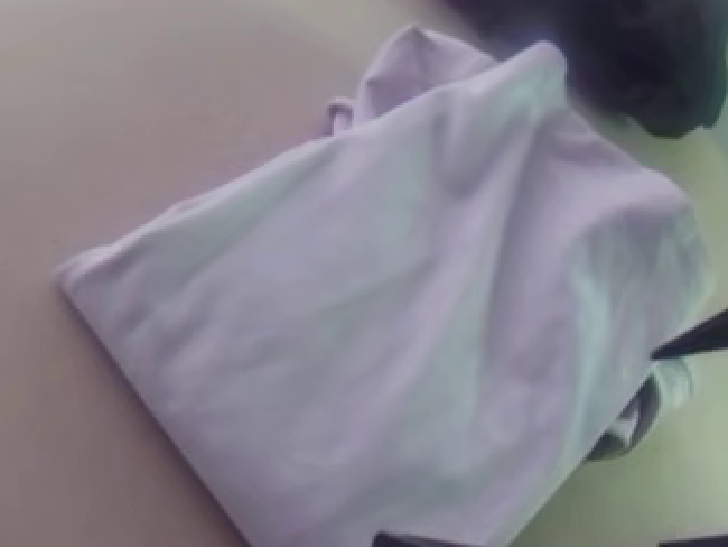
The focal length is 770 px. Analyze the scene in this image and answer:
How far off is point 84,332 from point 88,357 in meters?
0.011

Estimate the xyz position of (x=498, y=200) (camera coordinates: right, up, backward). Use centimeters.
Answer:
(6.7, 3.6, -37.9)

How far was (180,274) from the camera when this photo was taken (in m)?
0.295

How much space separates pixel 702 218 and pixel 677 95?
110mm

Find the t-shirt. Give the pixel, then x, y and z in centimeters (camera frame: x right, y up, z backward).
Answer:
(415, 317), at (2.2, -1.8, -32.3)

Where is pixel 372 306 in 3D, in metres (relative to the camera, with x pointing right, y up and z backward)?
(0.004, -0.013, -0.317)

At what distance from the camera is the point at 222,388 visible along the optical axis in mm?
283

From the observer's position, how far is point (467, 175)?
1.250ft

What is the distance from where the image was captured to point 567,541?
375 mm

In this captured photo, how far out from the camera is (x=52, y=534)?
0.254 metres

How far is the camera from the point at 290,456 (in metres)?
0.280

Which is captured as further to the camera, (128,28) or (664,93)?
(664,93)

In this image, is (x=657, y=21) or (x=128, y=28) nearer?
(x=128, y=28)

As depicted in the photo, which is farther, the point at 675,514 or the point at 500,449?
the point at 675,514

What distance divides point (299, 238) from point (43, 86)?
0.510 ft

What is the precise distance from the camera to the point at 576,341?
1.123ft

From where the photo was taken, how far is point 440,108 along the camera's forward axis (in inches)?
15.06

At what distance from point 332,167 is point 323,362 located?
3.70 inches
